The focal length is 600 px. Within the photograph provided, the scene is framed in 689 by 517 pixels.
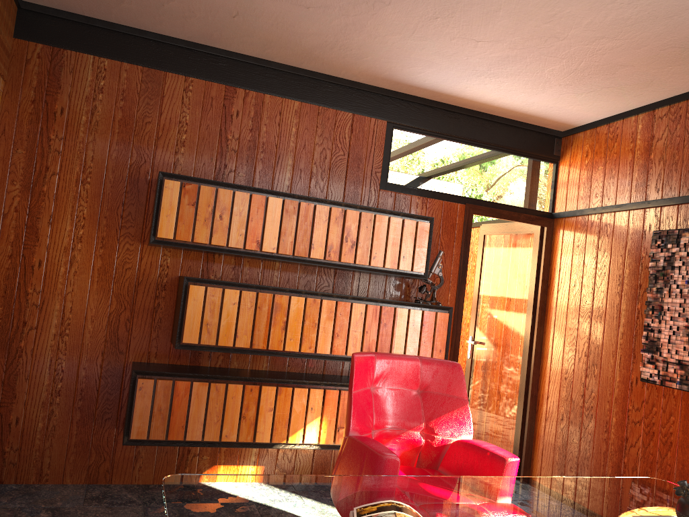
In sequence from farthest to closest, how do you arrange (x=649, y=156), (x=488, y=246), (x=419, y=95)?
(x=488, y=246), (x=419, y=95), (x=649, y=156)

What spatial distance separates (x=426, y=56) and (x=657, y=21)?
1.16m

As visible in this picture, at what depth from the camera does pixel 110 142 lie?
11.1ft

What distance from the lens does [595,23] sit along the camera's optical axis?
2.75 meters

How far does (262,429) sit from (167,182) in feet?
4.75

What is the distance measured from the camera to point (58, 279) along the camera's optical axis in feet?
10.7

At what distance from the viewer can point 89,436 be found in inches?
130

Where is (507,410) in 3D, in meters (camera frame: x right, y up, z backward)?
(1.23, -1.14, -4.48)

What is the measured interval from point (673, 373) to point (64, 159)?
11.5 feet

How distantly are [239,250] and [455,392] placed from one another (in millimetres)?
1400

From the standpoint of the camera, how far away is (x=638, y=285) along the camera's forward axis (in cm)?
358

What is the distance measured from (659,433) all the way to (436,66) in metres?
2.42

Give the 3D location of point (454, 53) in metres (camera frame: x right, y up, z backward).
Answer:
(0.60, 1.12, -3.25)

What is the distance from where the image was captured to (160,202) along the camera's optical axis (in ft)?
10.4

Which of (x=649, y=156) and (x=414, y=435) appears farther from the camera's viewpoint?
(x=649, y=156)

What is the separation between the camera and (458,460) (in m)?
2.57

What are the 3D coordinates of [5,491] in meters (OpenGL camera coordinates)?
(-1.75, -1.20, -3.08)

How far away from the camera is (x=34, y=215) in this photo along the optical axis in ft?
10.6

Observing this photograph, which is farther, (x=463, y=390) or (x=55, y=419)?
(x=55, y=419)

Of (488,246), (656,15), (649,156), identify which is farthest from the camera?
(488,246)

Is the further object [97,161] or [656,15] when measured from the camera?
[97,161]

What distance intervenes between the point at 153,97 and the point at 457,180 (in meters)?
2.05

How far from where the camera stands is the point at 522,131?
169 inches
